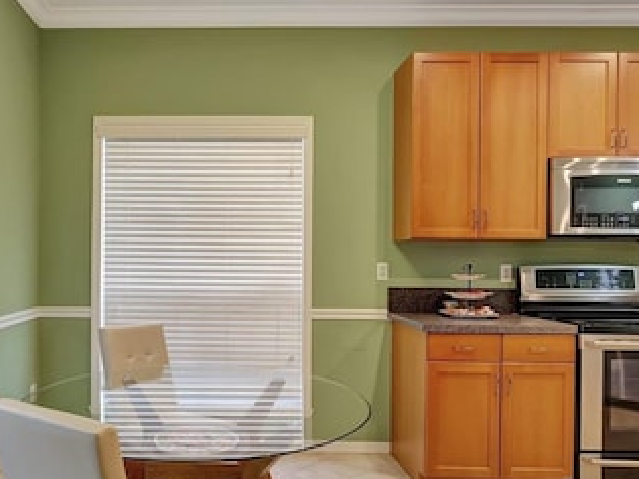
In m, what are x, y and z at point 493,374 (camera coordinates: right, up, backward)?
(0.88, -0.73, -2.94)

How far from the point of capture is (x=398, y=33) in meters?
3.55

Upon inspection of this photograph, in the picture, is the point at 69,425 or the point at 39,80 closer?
the point at 69,425

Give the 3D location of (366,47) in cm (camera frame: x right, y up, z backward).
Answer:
(25, 122, -351)

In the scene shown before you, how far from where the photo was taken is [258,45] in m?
3.40

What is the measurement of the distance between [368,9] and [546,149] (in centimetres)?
136

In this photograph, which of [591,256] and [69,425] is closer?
[69,425]

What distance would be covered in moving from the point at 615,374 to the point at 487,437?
718 millimetres

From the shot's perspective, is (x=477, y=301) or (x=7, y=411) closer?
(x=7, y=411)

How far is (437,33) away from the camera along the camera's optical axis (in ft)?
11.8

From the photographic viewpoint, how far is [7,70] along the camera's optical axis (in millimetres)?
2613

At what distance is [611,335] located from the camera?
298 cm

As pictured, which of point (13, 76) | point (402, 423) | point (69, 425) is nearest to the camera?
point (69, 425)

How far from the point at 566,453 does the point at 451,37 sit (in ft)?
8.33

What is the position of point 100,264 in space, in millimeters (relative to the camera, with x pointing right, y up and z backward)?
(-1449, -166, -3151)

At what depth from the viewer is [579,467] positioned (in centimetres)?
296

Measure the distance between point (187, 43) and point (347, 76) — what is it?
1.06 meters

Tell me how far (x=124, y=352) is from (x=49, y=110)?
1.78 m

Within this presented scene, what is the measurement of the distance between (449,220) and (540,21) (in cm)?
144

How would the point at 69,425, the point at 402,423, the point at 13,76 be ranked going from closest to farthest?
the point at 69,425 → the point at 13,76 → the point at 402,423

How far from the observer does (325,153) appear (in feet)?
11.3

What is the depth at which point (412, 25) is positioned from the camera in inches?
139

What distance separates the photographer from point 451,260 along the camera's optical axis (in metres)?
3.55
